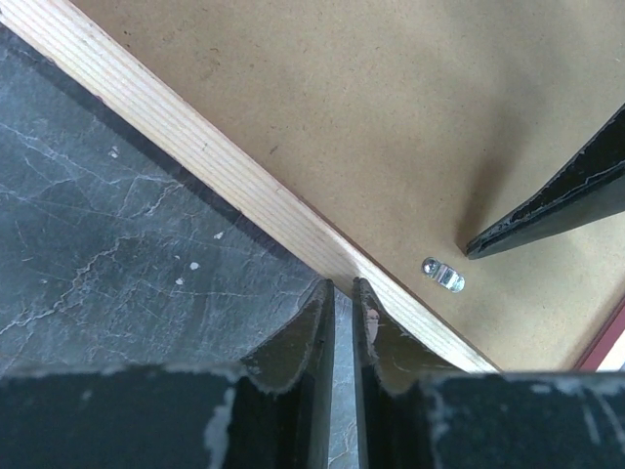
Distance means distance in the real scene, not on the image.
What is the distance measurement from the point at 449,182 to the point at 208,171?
0.305 ft

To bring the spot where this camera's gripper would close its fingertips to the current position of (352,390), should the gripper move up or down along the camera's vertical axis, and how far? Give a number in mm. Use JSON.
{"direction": "down", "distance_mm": 48}

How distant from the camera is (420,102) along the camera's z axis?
0.16m

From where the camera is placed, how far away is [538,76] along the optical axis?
16.9 centimetres

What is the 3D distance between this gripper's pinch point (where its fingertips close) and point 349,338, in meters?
0.04

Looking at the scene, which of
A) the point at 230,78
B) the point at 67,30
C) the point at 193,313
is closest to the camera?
the point at 67,30

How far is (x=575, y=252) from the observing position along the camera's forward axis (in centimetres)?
19.3

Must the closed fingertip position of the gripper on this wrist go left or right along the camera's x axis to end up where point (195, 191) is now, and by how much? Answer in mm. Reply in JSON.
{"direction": "left", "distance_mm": 50}

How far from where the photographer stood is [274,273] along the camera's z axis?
16.2 cm

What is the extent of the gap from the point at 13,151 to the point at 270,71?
8.1cm

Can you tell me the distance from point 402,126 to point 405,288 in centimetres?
6.2

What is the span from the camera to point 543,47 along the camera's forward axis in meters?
0.17

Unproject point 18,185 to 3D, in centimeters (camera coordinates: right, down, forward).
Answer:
(-8.9, -1.5, 13.4)

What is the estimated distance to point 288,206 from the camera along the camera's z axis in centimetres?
13.8

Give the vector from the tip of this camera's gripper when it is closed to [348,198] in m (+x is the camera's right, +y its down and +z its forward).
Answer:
(0.003, -0.032, 0.005)

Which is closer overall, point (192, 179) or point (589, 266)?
point (192, 179)

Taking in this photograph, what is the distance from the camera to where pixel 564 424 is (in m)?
0.03

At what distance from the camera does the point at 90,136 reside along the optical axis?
13.7 centimetres

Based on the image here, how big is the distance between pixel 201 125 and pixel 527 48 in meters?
0.13

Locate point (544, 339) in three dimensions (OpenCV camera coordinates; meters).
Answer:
(0.114, 0.051, 0.197)

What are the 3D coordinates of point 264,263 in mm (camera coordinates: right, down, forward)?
(-18, 11, 160)

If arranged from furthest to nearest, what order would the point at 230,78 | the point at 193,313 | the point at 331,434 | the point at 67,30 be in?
the point at 331,434
the point at 193,313
the point at 230,78
the point at 67,30

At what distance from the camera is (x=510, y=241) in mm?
154

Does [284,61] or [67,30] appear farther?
[284,61]

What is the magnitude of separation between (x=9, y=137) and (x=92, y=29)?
0.04m

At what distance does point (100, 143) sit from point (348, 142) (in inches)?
3.17

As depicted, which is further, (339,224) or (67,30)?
(339,224)
